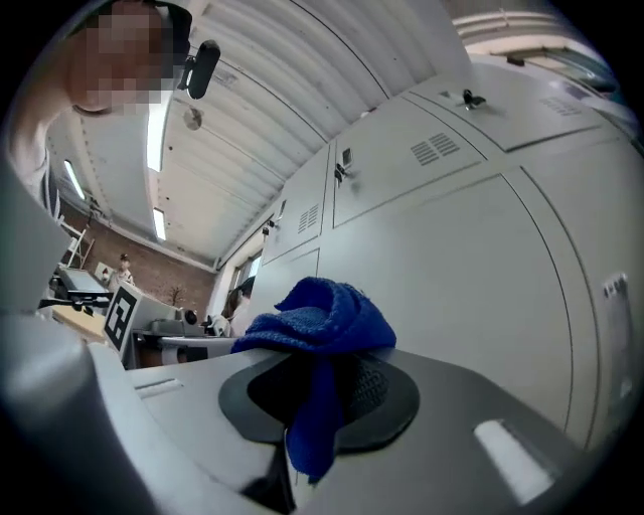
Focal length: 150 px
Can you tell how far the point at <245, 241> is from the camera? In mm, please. 2737 mm.
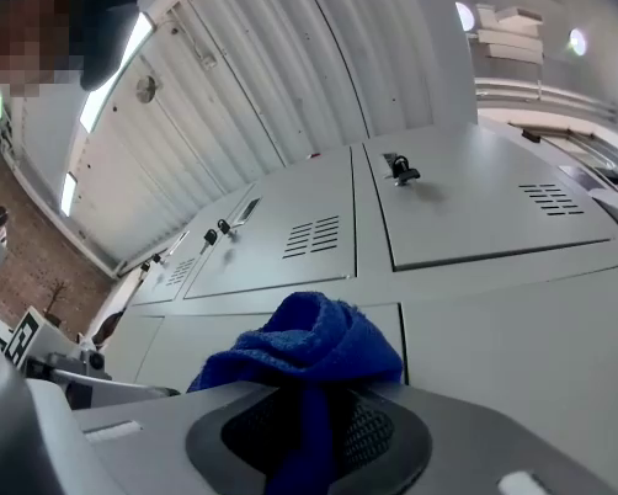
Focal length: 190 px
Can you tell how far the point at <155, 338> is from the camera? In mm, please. 211 mm.
